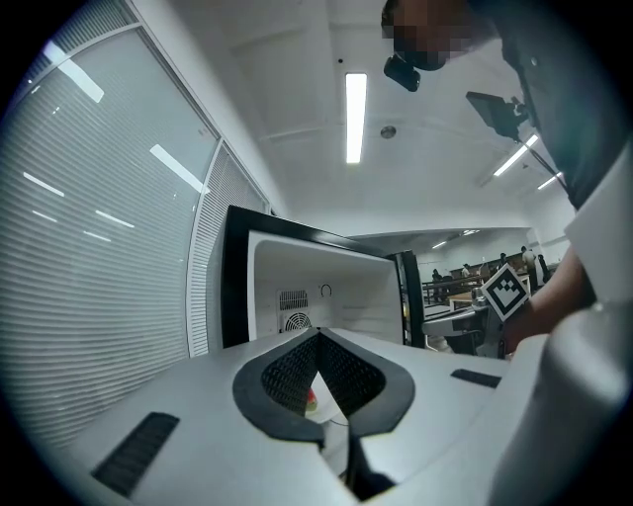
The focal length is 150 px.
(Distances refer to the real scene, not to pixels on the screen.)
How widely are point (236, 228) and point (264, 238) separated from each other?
2.9cm

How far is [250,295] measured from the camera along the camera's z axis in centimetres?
12.5

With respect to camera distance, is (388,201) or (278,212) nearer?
(278,212)

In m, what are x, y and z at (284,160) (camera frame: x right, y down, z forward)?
(-0.575, -1.752, 2.430)

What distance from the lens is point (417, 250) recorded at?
3525mm

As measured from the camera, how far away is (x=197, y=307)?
719 millimetres

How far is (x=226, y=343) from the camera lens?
0.10 metres

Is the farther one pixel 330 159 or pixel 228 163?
pixel 330 159

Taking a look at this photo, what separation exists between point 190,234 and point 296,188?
9.258ft

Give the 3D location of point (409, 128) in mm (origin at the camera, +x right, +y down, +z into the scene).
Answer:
(1544, -2103, 1777)

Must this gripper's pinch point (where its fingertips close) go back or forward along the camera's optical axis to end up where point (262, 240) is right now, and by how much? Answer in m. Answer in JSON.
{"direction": "forward", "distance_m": 0.034}

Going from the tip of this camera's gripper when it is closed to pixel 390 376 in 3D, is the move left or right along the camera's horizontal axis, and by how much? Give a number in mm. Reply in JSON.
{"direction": "right", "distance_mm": 24}

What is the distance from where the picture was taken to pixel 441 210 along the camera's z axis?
8.882 ft

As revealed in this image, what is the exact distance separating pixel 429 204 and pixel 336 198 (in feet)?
6.90

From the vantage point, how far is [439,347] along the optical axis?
1.73m

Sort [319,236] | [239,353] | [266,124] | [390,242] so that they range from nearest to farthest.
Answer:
1. [239,353]
2. [319,236]
3. [266,124]
4. [390,242]

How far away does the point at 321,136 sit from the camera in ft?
6.73

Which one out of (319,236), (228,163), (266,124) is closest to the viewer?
(319,236)

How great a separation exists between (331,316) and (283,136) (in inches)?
104.90

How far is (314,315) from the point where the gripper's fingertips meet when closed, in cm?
33.6

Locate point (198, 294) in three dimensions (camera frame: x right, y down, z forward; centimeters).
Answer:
(-69.9, 22.4, 74.6)

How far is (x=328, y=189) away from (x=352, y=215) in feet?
2.63

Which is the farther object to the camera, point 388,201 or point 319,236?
point 388,201

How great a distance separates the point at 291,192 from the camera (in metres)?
3.09

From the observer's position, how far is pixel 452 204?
105.43 inches

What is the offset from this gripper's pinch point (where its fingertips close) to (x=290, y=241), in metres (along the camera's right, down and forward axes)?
(-0.037, -0.070, 0.057)

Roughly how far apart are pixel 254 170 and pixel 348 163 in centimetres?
133.4
